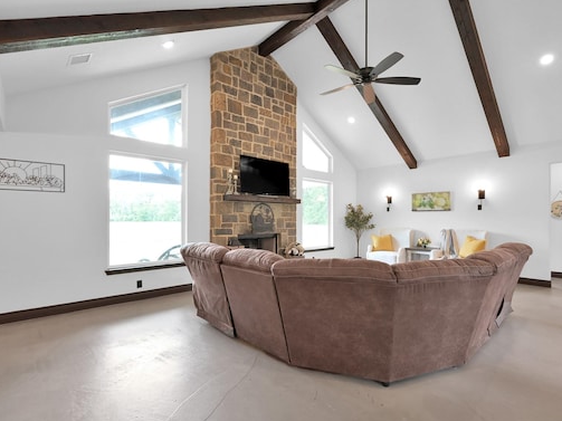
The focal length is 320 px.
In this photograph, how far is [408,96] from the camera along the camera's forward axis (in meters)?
5.87

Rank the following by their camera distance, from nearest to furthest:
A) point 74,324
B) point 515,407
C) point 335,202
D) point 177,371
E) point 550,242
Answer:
point 515,407 → point 177,371 → point 74,324 → point 550,242 → point 335,202

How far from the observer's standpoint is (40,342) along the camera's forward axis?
319cm

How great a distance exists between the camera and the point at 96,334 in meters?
3.39

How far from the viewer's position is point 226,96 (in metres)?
5.75

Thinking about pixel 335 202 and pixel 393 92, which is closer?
pixel 393 92

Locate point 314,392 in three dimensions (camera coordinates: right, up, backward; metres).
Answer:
(0.24, -1.26, -2.15)

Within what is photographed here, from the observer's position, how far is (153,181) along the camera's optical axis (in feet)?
16.9

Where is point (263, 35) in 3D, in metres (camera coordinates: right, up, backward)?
(-0.29, 3.02, -5.56)

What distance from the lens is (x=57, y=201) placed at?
13.6 ft

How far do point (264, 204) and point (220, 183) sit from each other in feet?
3.43

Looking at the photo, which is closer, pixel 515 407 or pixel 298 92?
pixel 515 407

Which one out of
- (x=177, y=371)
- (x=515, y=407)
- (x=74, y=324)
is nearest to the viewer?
(x=515, y=407)

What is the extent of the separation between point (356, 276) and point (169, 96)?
4.63 meters

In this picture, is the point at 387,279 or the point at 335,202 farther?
the point at 335,202

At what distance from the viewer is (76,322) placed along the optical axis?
3.78 metres

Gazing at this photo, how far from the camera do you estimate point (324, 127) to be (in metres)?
7.65

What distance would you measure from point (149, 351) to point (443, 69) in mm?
5701

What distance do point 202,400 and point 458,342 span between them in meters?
1.92

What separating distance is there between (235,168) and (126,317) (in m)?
3.02

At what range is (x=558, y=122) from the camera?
5069 millimetres

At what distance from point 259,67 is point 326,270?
17.6 ft

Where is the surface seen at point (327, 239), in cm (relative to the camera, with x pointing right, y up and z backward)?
(118, -73, -781)
